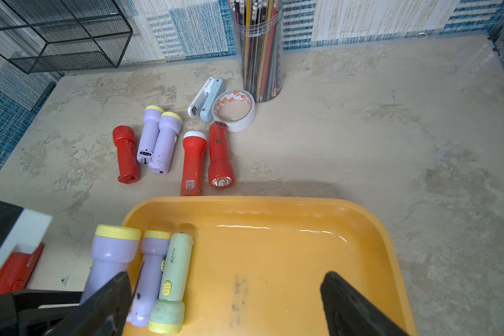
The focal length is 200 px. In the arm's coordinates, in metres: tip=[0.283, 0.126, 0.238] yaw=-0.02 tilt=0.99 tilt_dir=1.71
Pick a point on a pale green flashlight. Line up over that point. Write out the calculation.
Pale green flashlight: at (175, 273)
Going straight down, the gripper lands at: (263, 290)
Gap right in the image ~ -0.122 m
Gap up in the image ~ 0.019 m
Image right, in the arm's axes = (cos(yaw), sin(yaw)) = (cos(-0.02), sin(-0.02)) = (1.000, -0.020)
Image up, in the arm's axes = (-sin(yaw), cos(yaw)) = (0.020, 1.000)
Move = gap right * image right + gap up * image up = -0.122 * (1.000, -0.020) + 0.019 * (0.020, 1.000) = (-0.122, 0.021) m
Target = tip + move = (0.283, 0.126) + (-0.122, 0.021) = (0.161, 0.147) m
Distance to move = sqrt((-0.122)**2 + 0.021**2) = 0.124 m
Already lined up (within 0.02 m)? 0.124 >= 0.02, so no
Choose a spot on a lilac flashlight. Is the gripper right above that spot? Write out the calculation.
Lilac flashlight: at (151, 273)
Going straight down, the gripper lands at: (263, 290)
Gap right in the image ~ -0.163 m
Gap up in the image ~ 0.019 m
Image right, in the arm's axes = (cos(yaw), sin(yaw)) = (cos(-0.02), sin(-0.02)) = (1.000, -0.020)
Image up, in the arm's axes = (-sin(yaw), cos(yaw)) = (0.020, 1.000)
Move = gap right * image right + gap up * image up = -0.163 * (1.000, -0.020) + 0.019 * (0.020, 1.000) = (-0.163, 0.022) m
Target = tip + move = (0.283, 0.126) + (-0.163, 0.022) = (0.120, 0.148) m
Distance to move = sqrt((-0.163)**2 + 0.022**2) = 0.164 m
Lined up (within 0.02 m)? 0.164 >= 0.02, so no
